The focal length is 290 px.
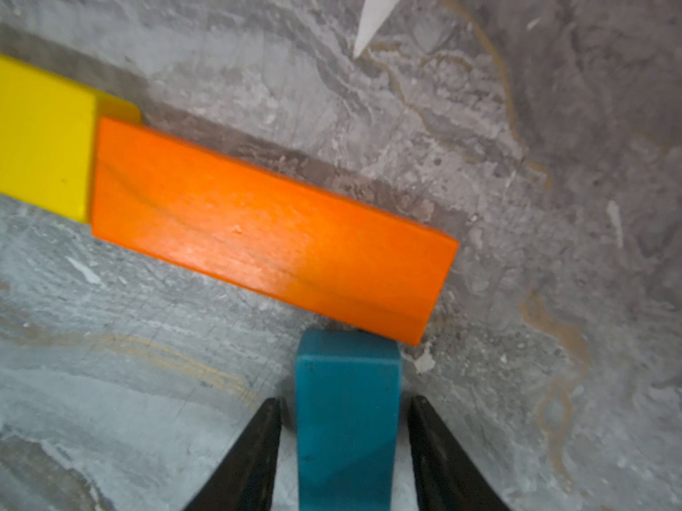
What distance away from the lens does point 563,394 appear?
0.09m

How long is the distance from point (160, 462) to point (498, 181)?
14.8 cm

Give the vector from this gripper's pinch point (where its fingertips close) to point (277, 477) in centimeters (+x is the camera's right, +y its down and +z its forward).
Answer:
(-2.6, 2.8, 1.2)

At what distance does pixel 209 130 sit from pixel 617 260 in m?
0.12

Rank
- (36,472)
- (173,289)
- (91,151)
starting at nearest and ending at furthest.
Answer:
(91,151) < (173,289) < (36,472)

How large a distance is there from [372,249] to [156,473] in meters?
0.12

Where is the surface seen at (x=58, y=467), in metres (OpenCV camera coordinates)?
(-0.109, 0.077, 0.114)

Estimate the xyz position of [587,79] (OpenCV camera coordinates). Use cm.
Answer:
(6.3, -4.2, 7.1)

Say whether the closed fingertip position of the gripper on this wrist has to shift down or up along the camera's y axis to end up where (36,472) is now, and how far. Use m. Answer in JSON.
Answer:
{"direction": "down", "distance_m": 0.030}

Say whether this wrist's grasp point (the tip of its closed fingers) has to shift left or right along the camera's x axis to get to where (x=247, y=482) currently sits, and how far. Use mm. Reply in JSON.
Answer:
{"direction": "left", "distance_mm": 24}

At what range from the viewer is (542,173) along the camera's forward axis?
0.251 ft

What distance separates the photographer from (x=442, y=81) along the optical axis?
0.07 meters

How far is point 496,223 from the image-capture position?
8.1 centimetres

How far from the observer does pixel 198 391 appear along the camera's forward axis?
0.331ft

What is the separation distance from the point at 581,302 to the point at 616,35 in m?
0.07

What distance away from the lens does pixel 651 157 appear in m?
0.07

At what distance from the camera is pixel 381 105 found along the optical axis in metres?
0.07

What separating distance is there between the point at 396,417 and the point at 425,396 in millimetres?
20

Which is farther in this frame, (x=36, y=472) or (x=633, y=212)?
(x=36, y=472)

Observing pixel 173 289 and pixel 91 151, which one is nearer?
pixel 91 151

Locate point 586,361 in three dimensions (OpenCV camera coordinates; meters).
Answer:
(0.078, 0.031, 0.089)

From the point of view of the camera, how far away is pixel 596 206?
78 mm

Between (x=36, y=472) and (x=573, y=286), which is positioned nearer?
(x=573, y=286)

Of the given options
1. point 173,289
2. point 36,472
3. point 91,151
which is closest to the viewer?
point 91,151

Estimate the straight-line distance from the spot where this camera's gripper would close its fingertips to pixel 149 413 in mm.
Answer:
72

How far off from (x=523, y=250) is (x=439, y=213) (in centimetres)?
2.7

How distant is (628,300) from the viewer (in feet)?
0.27
